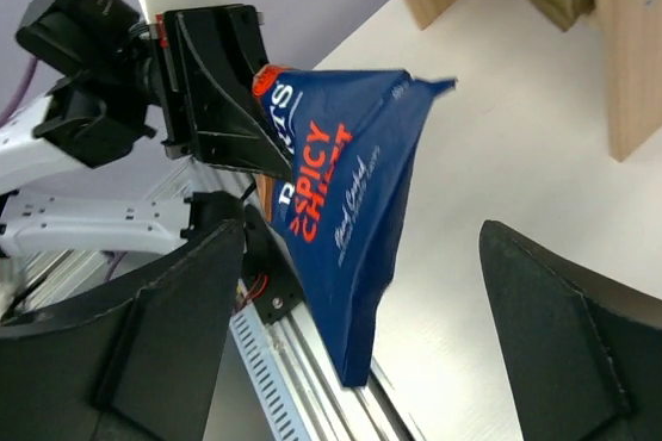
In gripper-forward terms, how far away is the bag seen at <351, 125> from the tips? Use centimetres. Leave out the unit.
6.8
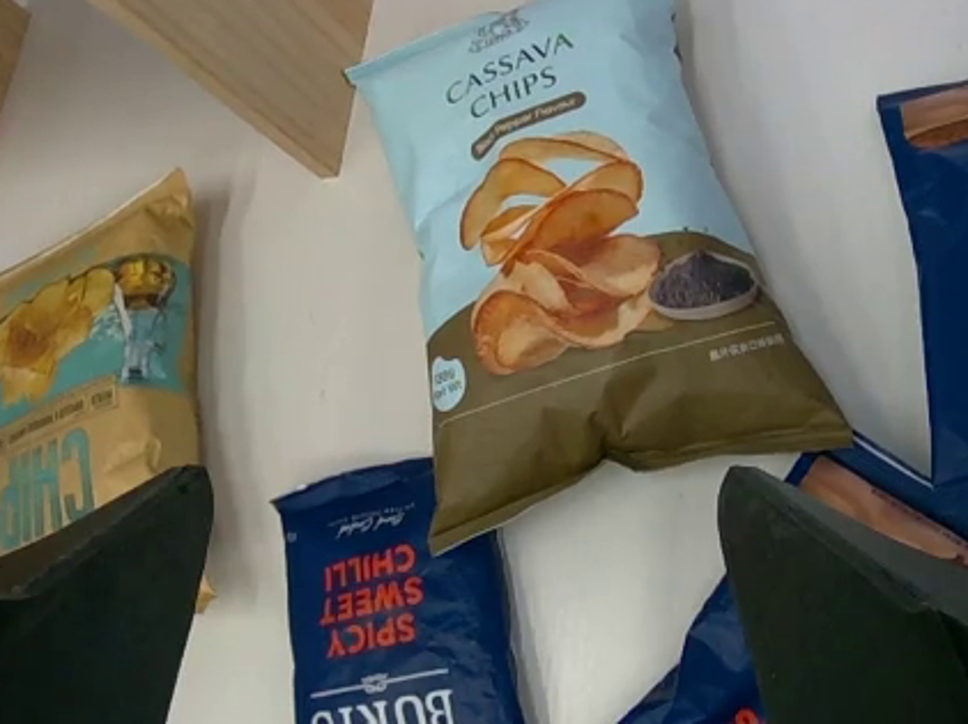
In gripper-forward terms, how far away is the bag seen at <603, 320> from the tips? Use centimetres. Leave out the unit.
17.8
